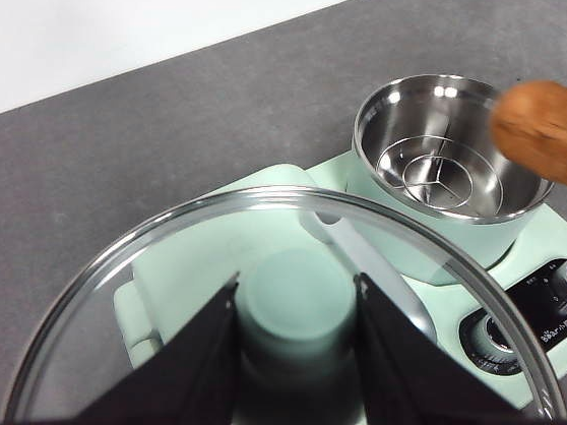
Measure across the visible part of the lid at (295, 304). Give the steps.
Physical size ≈ 14.8 cm
Edges: (55, 304), (512, 304)
Size in pixels = 512 - 55 = 457 px
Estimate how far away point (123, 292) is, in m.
0.342
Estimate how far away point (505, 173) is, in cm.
39.9
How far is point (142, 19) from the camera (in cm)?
59.5
